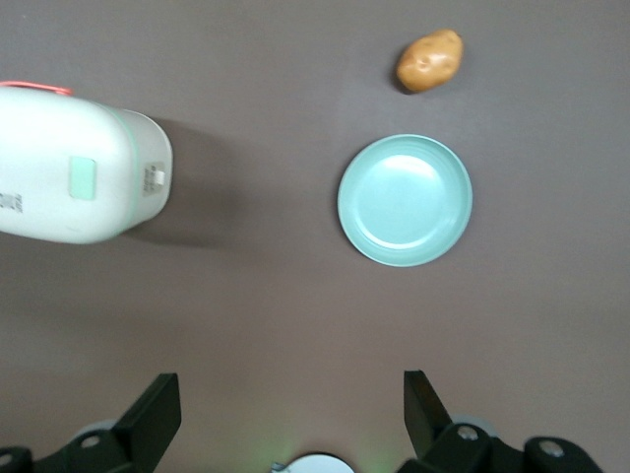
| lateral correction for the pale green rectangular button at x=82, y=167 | Left. |
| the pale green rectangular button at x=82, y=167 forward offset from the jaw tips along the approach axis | 25.7 cm. |
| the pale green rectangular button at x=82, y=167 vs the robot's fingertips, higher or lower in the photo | Higher. |
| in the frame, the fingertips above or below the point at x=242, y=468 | Above. |
